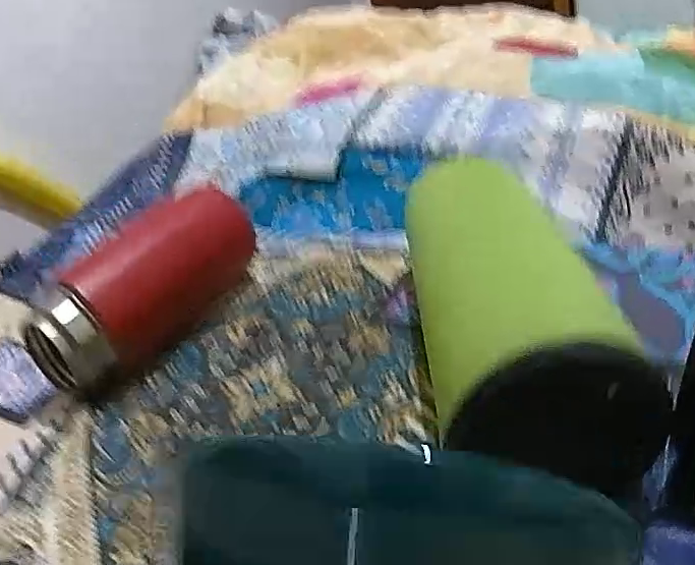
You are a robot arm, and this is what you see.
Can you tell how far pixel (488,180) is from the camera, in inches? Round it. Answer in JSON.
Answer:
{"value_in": 10}
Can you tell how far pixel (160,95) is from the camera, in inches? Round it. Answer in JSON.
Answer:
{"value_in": 67}
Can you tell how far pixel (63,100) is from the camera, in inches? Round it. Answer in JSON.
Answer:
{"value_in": 55}
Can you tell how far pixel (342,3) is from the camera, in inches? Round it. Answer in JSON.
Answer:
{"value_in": 105}
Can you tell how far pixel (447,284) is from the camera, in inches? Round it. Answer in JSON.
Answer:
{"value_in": 8}
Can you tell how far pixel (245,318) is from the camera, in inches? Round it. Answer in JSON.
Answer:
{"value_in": 12}
